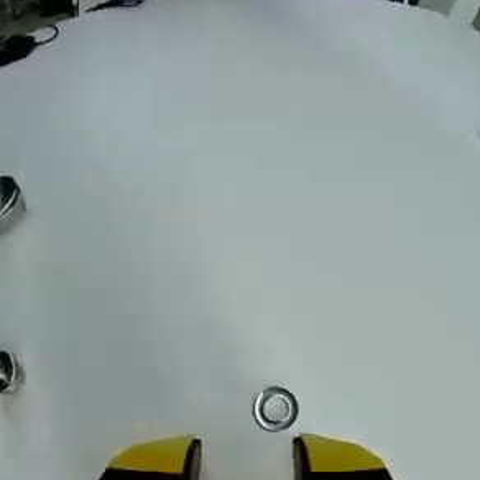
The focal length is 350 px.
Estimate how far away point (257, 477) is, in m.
0.13
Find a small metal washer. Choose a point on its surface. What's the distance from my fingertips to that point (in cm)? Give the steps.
Where the fingertips would meet: pixel (260, 428), depth ≈ 12.8 cm
Small metal washer: pixel (273, 393), depth ≈ 14.8 cm
Forward = object depth - fingertip depth = 14.8 - 12.8 = 2.0 cm
Right of the fingertips ≈ 0.7 cm
Down from the fingertips ≈ -0.8 cm
Straight-line distance = sqrt(forward^2 + right^2 + down^2) = sqrt(2.0^2 + 0.7^2 + (-0.8)^2) = 2.3 cm
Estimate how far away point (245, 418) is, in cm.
14.2
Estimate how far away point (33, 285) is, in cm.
16.6
